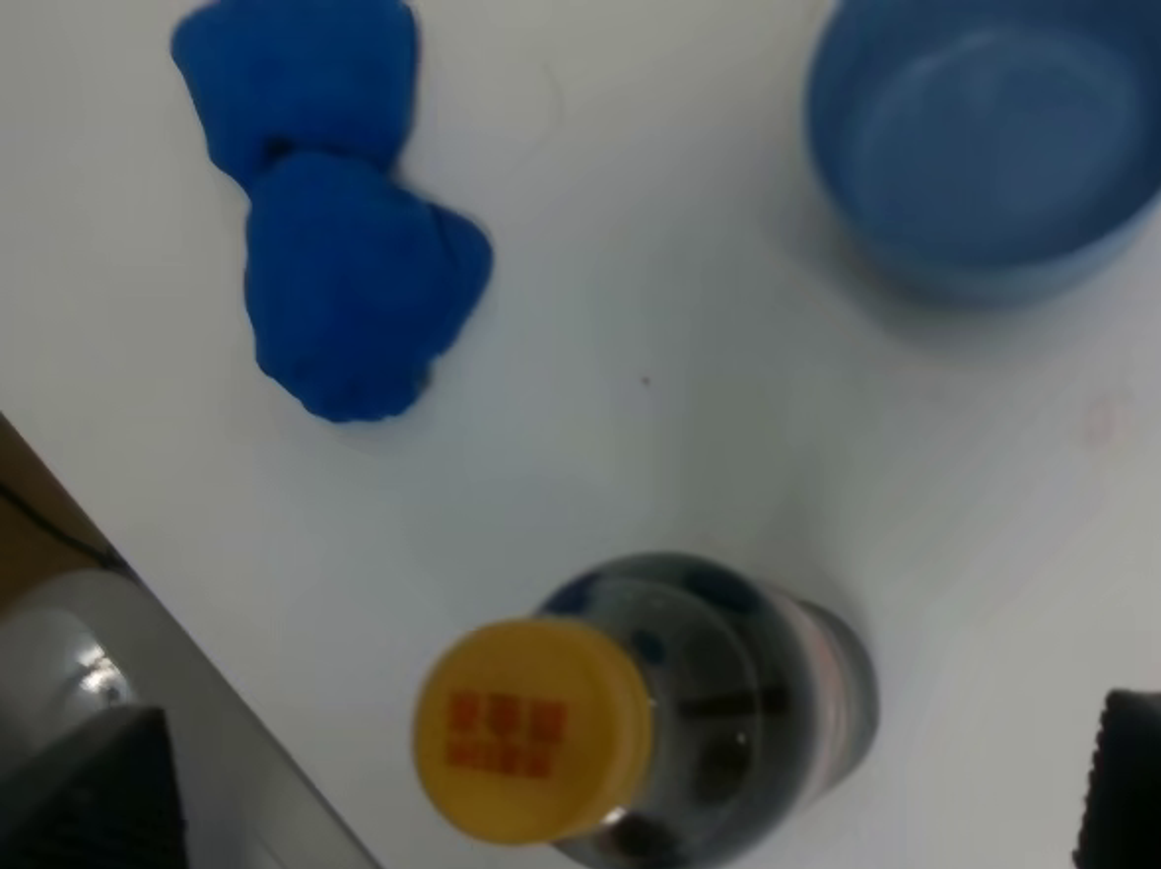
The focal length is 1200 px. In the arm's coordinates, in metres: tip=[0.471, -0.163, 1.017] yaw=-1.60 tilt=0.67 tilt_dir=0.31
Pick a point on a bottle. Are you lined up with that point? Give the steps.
Bottle: pixel (651, 739)
Where the gripper would land if lowered vertically: (766, 764)
Gap right in the picture: about -0.012 m
Gap up in the picture: about 0.004 m
Picture right, in the arm's axes = (cos(yaw), sin(yaw)) = (cos(-1.60), sin(-1.60)) = (-0.029, -1.000)
Picture up, in the arm's axes = (-sin(yaw), cos(yaw)) = (1.000, -0.029)
Move = gap right * picture right + gap up * picture up = -0.012 * (-0.029, -1.000) + 0.004 * (1.000, -0.029) = (0.004, 0.012) m
Target = tip + move = (0.471, -0.163) + (0.004, 0.012) = (0.475, -0.151) m
Length of the move = sqrt(0.004^2 + 0.012^2) = 0.013 m
Lined up (within 0.02 m)? 0.013 < 0.02, so yes
